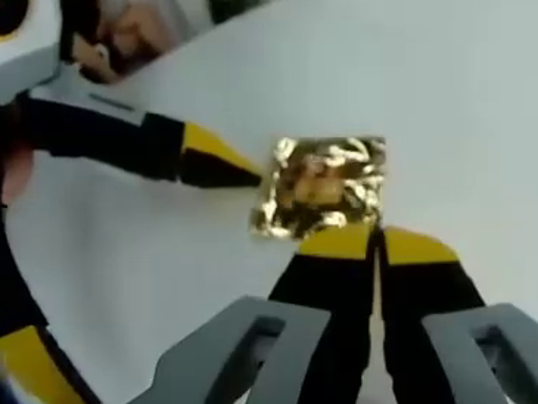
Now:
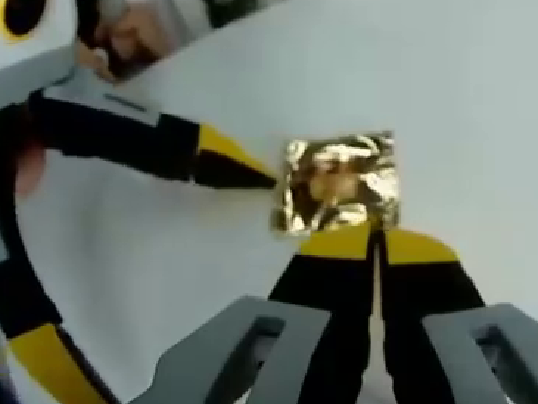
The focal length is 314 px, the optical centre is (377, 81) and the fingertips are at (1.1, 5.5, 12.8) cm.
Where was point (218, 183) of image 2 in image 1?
[205, 183]
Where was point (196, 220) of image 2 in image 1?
[186, 221]
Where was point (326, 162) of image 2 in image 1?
[315, 165]
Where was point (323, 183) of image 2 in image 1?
[310, 186]
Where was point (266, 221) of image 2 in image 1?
[246, 221]
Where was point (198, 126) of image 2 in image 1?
[183, 124]
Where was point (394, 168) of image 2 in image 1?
[383, 176]
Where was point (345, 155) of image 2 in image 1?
[336, 158]
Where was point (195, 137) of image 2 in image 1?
[180, 136]
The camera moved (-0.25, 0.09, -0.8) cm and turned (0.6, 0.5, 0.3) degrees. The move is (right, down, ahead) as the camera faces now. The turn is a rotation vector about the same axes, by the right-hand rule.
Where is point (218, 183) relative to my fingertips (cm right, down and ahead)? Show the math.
Match in image 1: (205, 183)
Lens distortion: too large to triangulate
Depth by eye ≈ 14.2 cm
Right of the camera ≈ -8.3 cm
Down from the camera ≈ 5.3 cm
Offset = (right, down, depth) - fingertips = (-8.3, 5.3, 14.2) - (1.1, 5.5, 12.8) = (-9.4, -0.2, 1.4) cm
Is that point where the fingertips would close? no
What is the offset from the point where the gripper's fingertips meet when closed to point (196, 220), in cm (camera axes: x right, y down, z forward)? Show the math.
Match in image 1: (186, 221)
Lens distortion: too large to triangulate
Depth by eye ≈ 14.2 cm
Right of the camera ≈ -10.2 cm
Down from the camera ≈ 7.8 cm
Offset = (right, down, depth) - fingertips = (-10.2, 7.8, 14.2) - (1.1, 5.5, 12.8) = (-11.3, 2.3, 1.4) cm
Is that point where the fingertips would close? no
